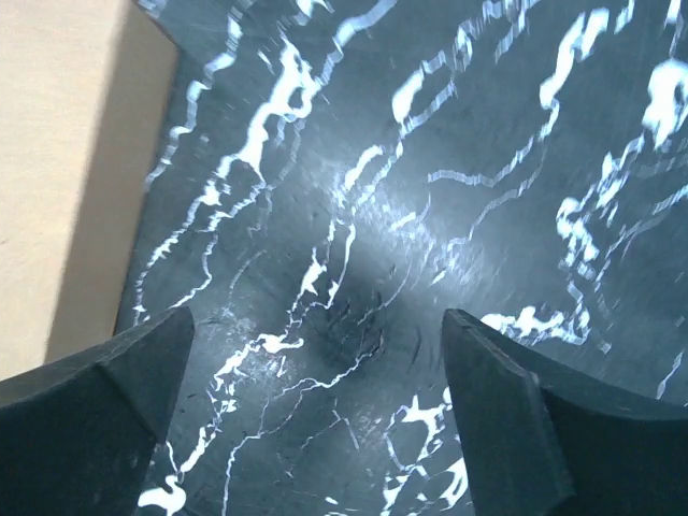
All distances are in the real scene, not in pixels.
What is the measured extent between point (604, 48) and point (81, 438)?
26.9cm

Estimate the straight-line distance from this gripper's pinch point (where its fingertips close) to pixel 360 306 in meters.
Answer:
0.089

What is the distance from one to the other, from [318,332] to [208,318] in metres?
0.057

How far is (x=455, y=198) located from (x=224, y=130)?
0.398 feet

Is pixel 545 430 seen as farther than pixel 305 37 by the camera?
No

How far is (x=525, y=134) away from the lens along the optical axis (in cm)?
23.4

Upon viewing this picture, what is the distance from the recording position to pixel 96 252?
20.5 centimetres

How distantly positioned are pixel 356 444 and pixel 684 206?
0.203 m

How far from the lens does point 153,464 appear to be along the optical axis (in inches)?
9.39

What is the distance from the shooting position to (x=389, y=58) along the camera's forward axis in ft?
0.768

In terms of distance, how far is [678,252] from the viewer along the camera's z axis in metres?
0.234

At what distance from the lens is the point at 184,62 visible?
235 millimetres

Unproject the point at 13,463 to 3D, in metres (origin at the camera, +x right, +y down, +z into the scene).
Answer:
(-0.048, 0.030, 0.066)

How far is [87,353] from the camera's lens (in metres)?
0.102

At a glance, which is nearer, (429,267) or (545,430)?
(545,430)

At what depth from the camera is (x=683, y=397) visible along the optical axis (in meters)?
0.235

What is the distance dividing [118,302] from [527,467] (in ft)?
0.697

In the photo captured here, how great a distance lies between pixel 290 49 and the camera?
0.769ft

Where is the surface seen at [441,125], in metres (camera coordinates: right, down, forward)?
(0.048, -0.066, 0.234)

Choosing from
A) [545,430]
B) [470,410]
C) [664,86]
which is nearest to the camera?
[545,430]

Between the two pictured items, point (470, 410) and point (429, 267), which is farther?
point (429, 267)

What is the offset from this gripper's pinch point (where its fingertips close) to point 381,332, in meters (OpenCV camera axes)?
(0.029, 0.019, 0.087)

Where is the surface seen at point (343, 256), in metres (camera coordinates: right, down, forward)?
(0.000, -0.001, 0.236)

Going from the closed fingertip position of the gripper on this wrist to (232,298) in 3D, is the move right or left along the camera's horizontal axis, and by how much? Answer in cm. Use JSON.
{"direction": "left", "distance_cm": 4.7}

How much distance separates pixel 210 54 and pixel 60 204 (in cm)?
10.6

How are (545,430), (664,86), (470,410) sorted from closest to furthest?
(545,430), (470,410), (664,86)

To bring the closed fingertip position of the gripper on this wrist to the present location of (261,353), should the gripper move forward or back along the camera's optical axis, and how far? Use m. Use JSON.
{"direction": "forward", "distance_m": 0.088}
